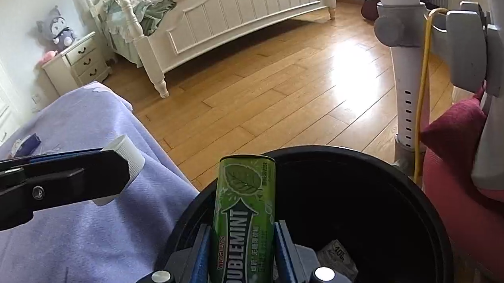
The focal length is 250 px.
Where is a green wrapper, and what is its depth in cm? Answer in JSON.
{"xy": [240, 264], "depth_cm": 10.5}
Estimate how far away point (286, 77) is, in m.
1.319
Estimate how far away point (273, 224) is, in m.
0.115
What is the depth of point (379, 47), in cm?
139.6
